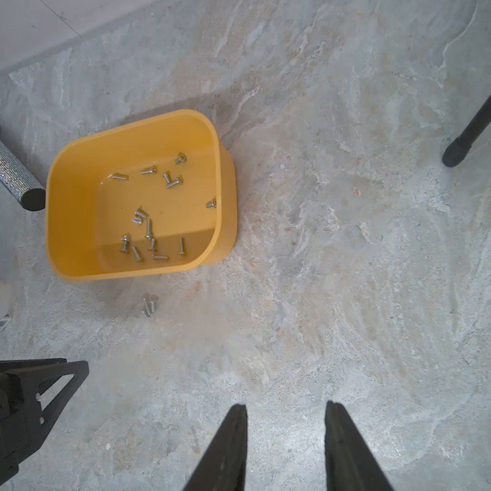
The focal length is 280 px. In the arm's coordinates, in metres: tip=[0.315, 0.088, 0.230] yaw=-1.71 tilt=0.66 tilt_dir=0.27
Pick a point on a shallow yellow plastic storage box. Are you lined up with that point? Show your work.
Shallow yellow plastic storage box: at (93, 203)
Spot straight below the gripper: (348, 334)
Error right in the image ≈ -0.364 m
Error up in the image ≈ 0.164 m
Image right, in the arm's axes = (cos(yaw), sin(yaw)) = (cos(-1.71), sin(-1.71)) = (-0.139, -0.990)
Image up, in the arm's axes = (-sin(yaw), cos(yaw)) = (0.990, -0.139)
Move = error right * image right + error up * image up = -0.364 * (-0.139, -0.990) + 0.164 * (0.990, -0.139) = (0.213, 0.338) m
Target = tip + move = (0.315, 0.088) + (0.213, 0.338) = (0.528, 0.426) m
Distance to move = sqrt(0.213^2 + 0.338^2) = 0.400 m
Lined up (within 0.02 m)? 0.400 >= 0.02, so no
